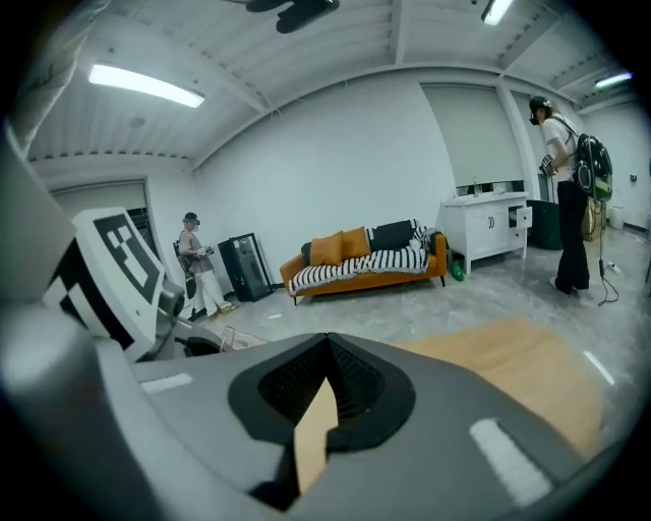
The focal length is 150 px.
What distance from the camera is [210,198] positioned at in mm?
2340

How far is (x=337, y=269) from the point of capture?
1504 millimetres

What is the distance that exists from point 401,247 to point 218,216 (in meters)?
2.99

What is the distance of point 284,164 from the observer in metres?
1.85

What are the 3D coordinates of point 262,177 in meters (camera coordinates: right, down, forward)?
(-0.939, -1.186, 1.979)

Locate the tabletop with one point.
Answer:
(509, 356)

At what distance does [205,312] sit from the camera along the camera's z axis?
82.00 inches

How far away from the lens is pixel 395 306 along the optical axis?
1247mm

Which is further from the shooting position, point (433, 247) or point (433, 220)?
point (433, 220)

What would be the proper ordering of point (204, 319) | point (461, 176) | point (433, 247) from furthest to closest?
point (204, 319), point (461, 176), point (433, 247)

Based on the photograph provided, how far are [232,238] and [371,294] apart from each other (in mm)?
1979

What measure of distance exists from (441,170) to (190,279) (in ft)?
11.93

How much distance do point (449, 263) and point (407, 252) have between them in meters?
0.78

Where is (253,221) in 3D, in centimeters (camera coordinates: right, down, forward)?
(-115.0, -59.1, 221.8)

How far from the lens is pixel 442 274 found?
1.17 metres

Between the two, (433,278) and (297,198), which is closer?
(433,278)

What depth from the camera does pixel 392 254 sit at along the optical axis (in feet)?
4.73

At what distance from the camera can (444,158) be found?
1.35m
